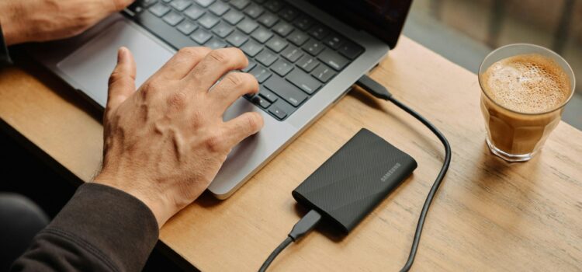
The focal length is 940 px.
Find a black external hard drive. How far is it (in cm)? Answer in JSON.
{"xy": [355, 179], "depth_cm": 74.2}
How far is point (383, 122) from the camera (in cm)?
80.1
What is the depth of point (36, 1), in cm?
83.4
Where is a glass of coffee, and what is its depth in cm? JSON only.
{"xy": [522, 98], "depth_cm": 72.8}
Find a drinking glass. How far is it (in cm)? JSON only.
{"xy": [519, 124], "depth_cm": 72.4}
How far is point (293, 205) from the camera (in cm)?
74.4
